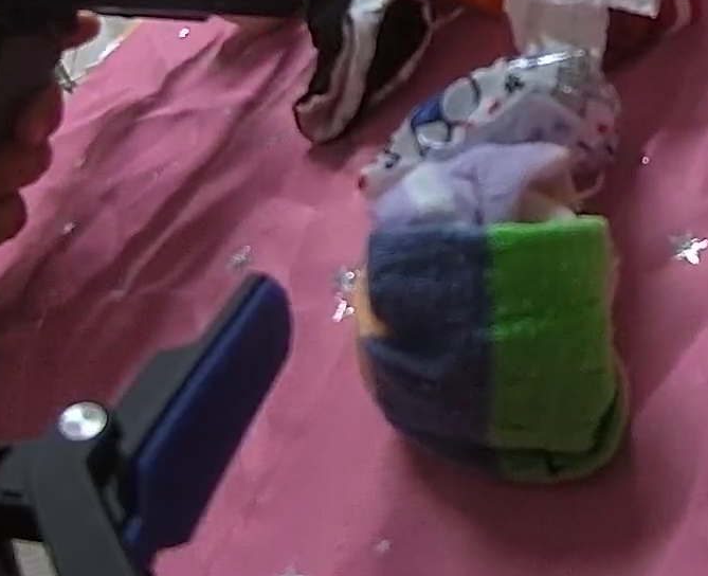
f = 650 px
[INFO] depth reading for the spot at <257, 84>: 27.1 centimetres
[INFO] sensor-to-spot at <289, 507> distance: 14.5 centimetres
[INFO] distance to the spot at <330, 124> minus distance to the spot at <681, 13>: 5.6 centimetres
[INFO] depth of the spot at <651, 108>: 16.1 centimetres
[INFO] farther target (the spot at <280, 73>, the spot at <156, 284>): the spot at <280, 73>
